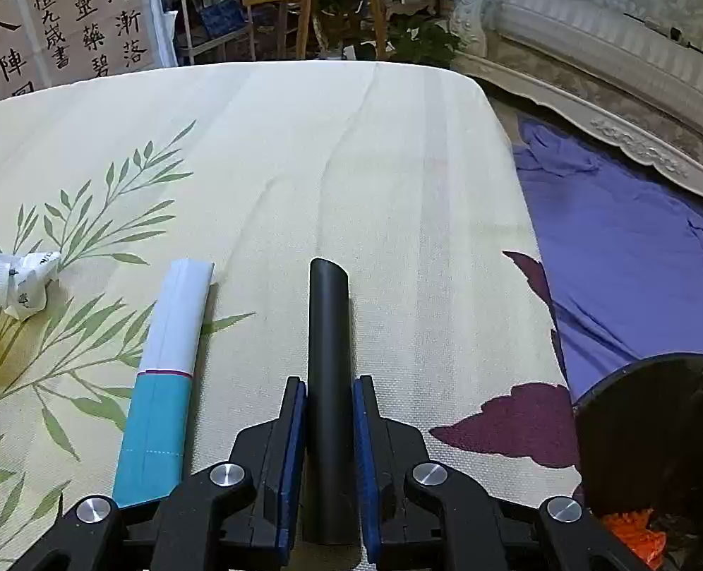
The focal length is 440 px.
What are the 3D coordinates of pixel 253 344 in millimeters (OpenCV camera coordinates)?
(-32, 19, 139)

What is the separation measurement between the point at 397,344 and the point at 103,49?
1.131 metres

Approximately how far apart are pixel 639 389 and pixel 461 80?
0.754 ft

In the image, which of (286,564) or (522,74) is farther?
(522,74)

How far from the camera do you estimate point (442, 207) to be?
18.1 centimetres

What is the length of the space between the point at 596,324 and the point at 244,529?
3.276 feet

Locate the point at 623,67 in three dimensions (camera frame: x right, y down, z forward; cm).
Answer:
(86.8, -68.3, 105.1)

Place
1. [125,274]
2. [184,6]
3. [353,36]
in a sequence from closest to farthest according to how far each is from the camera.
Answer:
1. [125,274]
2. [184,6]
3. [353,36]

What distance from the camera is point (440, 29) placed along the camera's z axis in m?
1.326

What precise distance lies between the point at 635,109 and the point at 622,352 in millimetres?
849

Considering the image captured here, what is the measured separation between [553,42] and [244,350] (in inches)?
59.02

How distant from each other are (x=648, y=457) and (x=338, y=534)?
0.256 meters

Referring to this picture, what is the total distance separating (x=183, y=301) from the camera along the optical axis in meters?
0.135

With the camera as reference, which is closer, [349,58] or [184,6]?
[184,6]

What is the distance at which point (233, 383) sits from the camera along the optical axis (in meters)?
0.129

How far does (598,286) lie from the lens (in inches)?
37.34

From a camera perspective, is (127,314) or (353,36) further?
(353,36)

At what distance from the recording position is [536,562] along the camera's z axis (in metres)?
0.063

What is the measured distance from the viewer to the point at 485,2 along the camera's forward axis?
1252 millimetres

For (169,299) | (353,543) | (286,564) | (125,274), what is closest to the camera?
(286,564)

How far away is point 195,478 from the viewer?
7.3cm

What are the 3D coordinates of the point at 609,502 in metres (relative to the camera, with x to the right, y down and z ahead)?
(0.193, 0.159, 0.252)

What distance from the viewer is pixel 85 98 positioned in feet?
0.907
